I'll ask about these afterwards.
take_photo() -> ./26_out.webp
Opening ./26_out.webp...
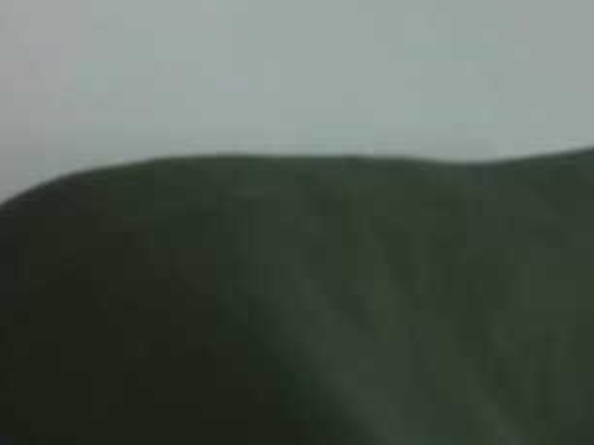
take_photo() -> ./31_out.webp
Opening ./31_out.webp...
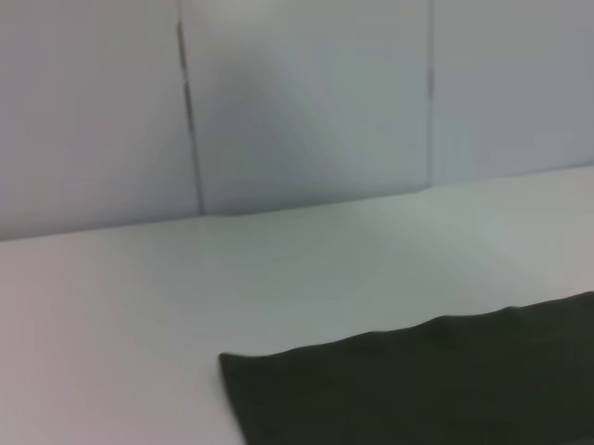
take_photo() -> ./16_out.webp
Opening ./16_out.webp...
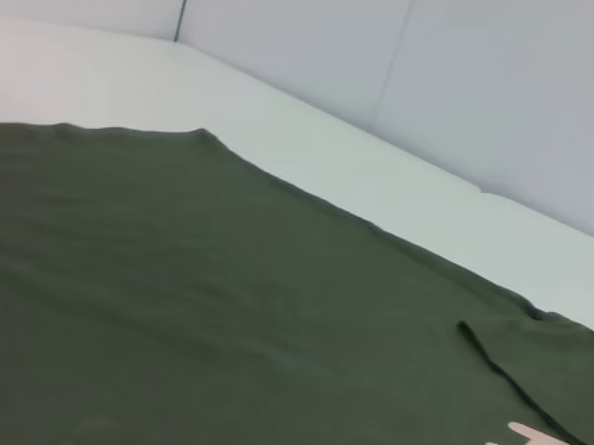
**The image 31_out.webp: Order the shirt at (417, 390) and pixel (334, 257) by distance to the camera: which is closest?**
The shirt at (417, 390)

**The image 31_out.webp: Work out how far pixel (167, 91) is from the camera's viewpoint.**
78 centimeters

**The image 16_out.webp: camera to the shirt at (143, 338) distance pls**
43 centimeters

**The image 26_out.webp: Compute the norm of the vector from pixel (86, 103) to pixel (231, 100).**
5 centimeters

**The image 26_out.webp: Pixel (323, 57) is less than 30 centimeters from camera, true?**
No

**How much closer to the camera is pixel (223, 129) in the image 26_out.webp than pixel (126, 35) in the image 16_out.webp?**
93 centimeters

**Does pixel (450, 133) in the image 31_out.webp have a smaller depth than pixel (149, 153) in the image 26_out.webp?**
No

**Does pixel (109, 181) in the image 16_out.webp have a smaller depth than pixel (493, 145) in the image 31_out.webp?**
Yes

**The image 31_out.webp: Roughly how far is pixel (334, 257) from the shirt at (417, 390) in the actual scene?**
28 centimeters

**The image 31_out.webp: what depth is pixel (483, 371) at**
43 centimeters

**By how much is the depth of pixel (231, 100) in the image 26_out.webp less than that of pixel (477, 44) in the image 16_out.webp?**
72 centimeters

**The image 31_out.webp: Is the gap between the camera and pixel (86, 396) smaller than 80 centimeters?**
Yes

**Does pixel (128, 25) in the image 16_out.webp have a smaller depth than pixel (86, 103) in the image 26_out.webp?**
No

